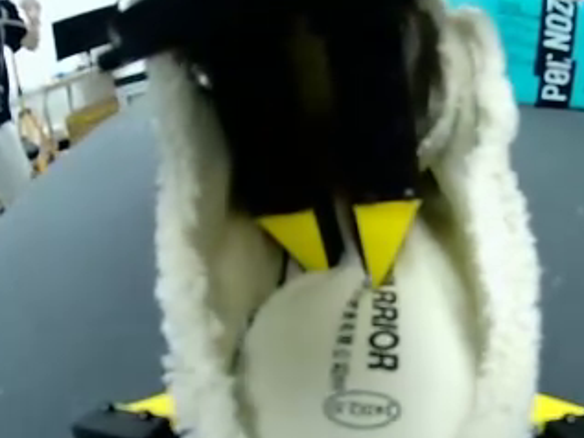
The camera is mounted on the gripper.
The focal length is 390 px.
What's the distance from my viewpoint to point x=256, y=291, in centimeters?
11.5 cm
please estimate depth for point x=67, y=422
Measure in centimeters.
10.4 cm
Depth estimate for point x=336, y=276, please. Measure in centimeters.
12.2 cm
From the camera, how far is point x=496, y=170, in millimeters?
78 mm
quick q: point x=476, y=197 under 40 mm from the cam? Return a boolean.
false
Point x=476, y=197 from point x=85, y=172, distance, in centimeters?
33.5 cm
